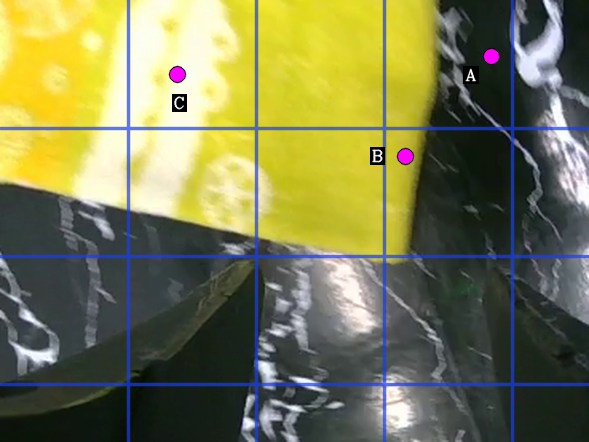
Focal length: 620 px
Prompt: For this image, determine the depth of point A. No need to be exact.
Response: Roughly 9 in

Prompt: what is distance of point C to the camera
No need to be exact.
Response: Roughly 11 in

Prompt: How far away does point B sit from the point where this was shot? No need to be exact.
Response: Roughly 10 in

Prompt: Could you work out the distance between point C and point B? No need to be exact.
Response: Roughly 4 in

